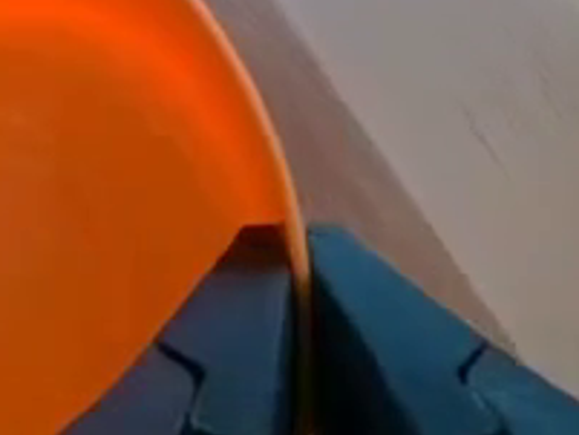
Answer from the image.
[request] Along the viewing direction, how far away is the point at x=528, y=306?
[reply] 16.0 cm
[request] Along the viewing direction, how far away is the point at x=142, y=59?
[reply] 13.0 cm
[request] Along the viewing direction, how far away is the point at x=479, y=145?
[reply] 16.9 cm
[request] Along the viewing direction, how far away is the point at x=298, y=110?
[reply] 17.7 cm
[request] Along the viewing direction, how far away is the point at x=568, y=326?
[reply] 15.8 cm
